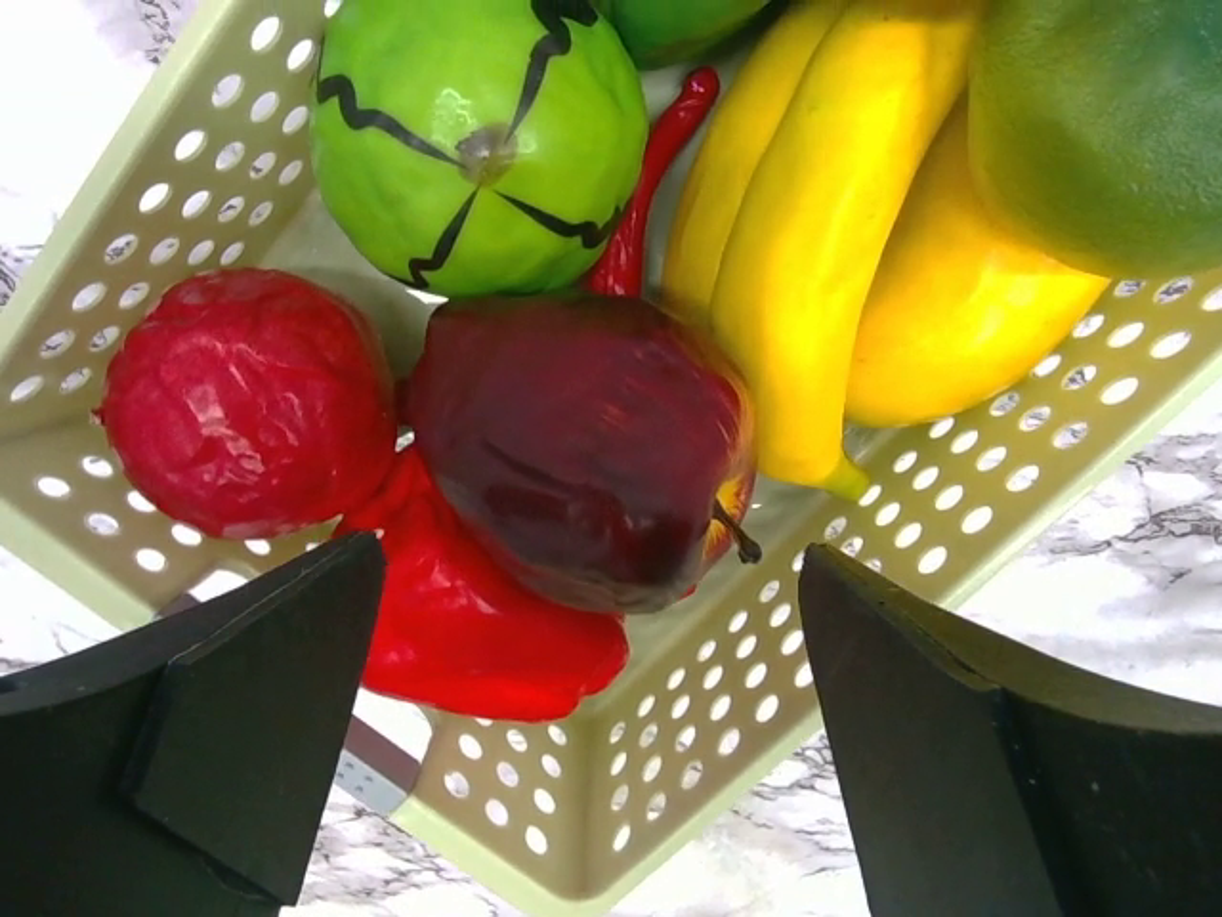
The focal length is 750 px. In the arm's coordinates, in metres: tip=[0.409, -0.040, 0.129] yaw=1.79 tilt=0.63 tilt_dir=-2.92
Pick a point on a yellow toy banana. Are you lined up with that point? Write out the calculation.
Yellow toy banana: at (884, 77)
Spot straight below the gripper: (585, 556)
Gap right in the image ≈ 0.064 m
Gap up in the image ≈ 0.096 m
Image right, in the arm's axes = (cos(yaw), sin(yaw)) = (cos(1.79), sin(1.79)) = (-0.217, 0.976)
Image up, in the arm's axes = (-sin(yaw), cos(yaw)) = (-0.976, -0.217)
Move = gap right · image right + gap up · image up = 0.064 · (-0.217, 0.976) + 0.096 · (-0.976, -0.217) = (-0.108, 0.042) m
New position = tip + move = (0.409, -0.040) + (-0.108, 0.042) = (0.301, 0.002) m
Length of the move = √((-0.108)² + 0.042²) = 0.116 m
Lined up (within 0.02 m)? 0.116 ≥ 0.02, so no
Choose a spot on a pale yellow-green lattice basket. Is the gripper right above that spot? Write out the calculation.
Pale yellow-green lattice basket: at (562, 812)
Spot straight below the gripper: (585, 556)
Gap right in the image ≈ -0.013 m
Gap up in the image ≈ -0.107 m
Image right, in the arm's axes = (cos(yaw), sin(yaw)) = (cos(1.79), sin(1.79)) = (-0.217, 0.976)
Image up, in the arm's axes = (-sin(yaw), cos(yaw)) = (-0.976, -0.217)
Move = gap right · image right + gap up · image up = -0.013 · (-0.217, 0.976) + (-0.107) · (-0.976, -0.217) = (0.107, 0.011) m
New position = tip + move = (0.409, -0.040) + (0.107, 0.011) = (0.516, -0.029) m
Length of the move = √(0.107² + 0.011²) = 0.108 m
Lined up (within 0.02 m)? 0.108 ≥ 0.02, so no
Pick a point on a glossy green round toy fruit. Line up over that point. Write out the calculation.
Glossy green round toy fruit: at (482, 125)
Spot straight below the gripper: (585, 556)
Gap right in the image ≈ -0.021 m
Gap up in the image ≈ 0.086 m
Image right, in the arm's axes = (cos(yaw), sin(yaw)) = (cos(1.79), sin(1.79)) = (-0.217, 0.976)
Image up, in the arm's axes = (-sin(yaw), cos(yaw)) = (-0.976, -0.217)
Move = gap right · image right + gap up · image up = -0.021 · (-0.217, 0.976) + 0.086 · (-0.976, -0.217) = (-0.079, -0.039) m
New position = tip + move = (0.409, -0.040) + (-0.079, -0.039) = (0.330, -0.079) m
Length of the move = √((-0.079)² + (-0.039)²) = 0.088 m
Lined up before moving (within 0.02 m)? 0.088 ≥ 0.02, so no
